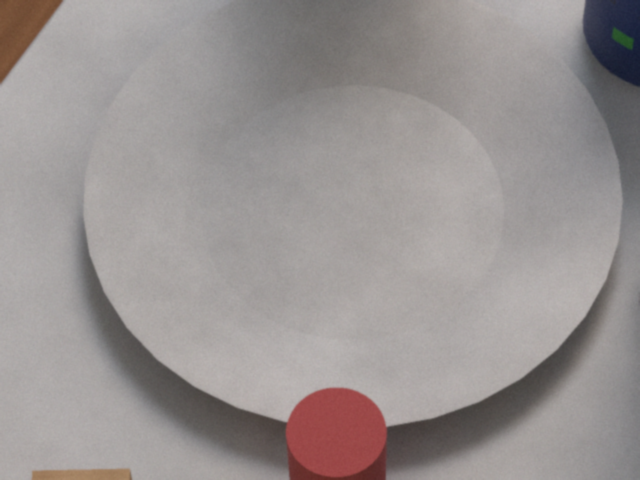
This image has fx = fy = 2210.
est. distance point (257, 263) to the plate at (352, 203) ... 45 mm.
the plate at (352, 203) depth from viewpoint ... 853 mm.
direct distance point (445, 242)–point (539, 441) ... 89 mm.
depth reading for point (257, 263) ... 840 mm.
